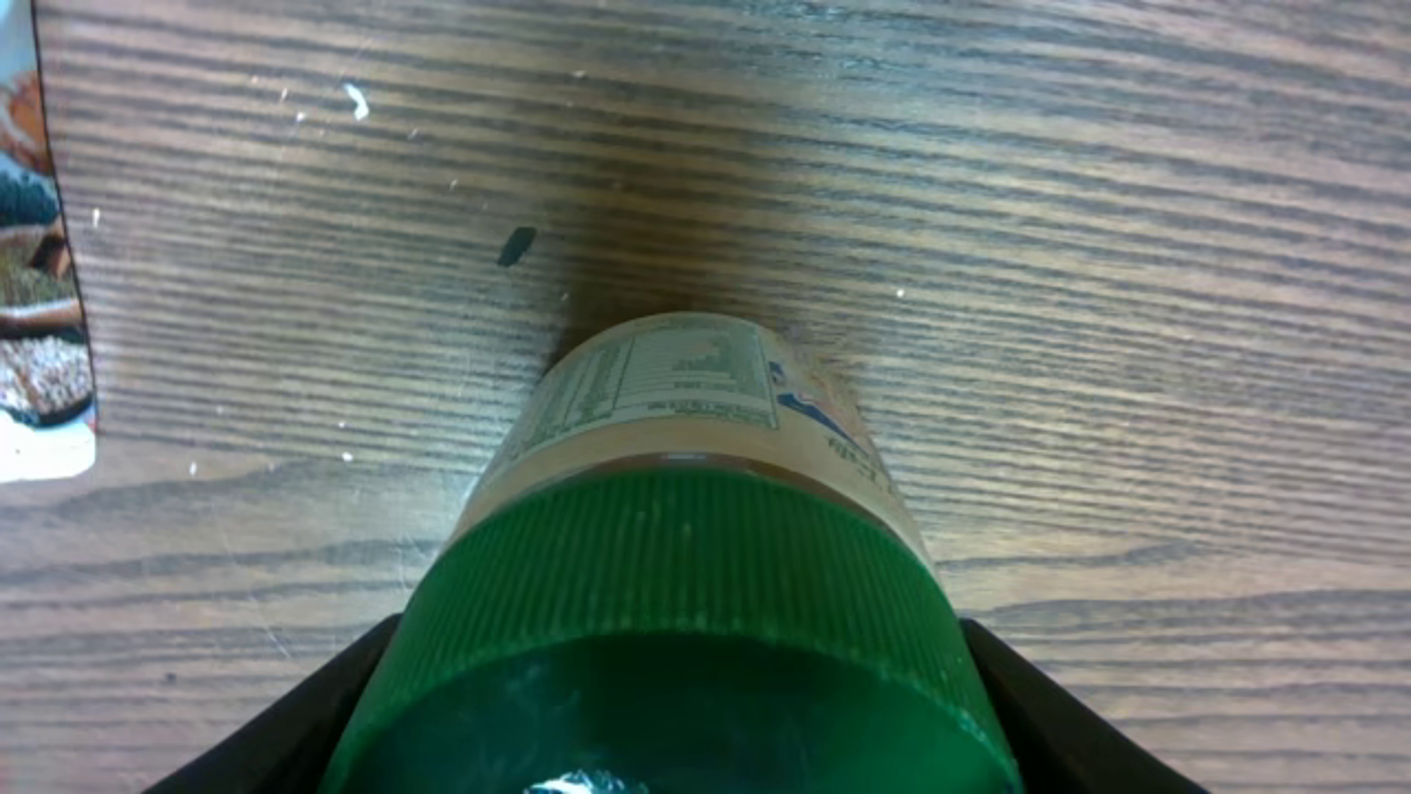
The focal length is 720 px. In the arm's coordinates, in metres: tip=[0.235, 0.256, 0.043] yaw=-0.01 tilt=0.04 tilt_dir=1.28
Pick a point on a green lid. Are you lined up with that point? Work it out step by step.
Green lid: at (677, 631)
Where the gripper would land: (697, 471)
Gap right in the image ≈ -0.001 m
Gap up in the image ≈ 0.028 m (measured in the arm's xy plane; from this camera angle, the point appears below the landing spot)
Image right, in the arm's axes = (cos(yaw), sin(yaw)) = (cos(-0.01), sin(-0.01)) = (1.000, -0.010)
Image up, in the arm's axes = (-sin(yaw), cos(yaw)) = (0.010, 1.000)
Move = gap right · image right + gap up · image up = -0.001 · (1.000, -0.010) + 0.028 · (0.010, 1.000) = (-0.001, 0.028) m
Goal = tip + move = (0.235, 0.256) + (-0.001, 0.028) = (0.234, 0.284) m
Distance to move = √((-0.001)² + 0.028²) = 0.028 m
Lined up (within 0.02 m)? 0.028 ≥ 0.02, so no
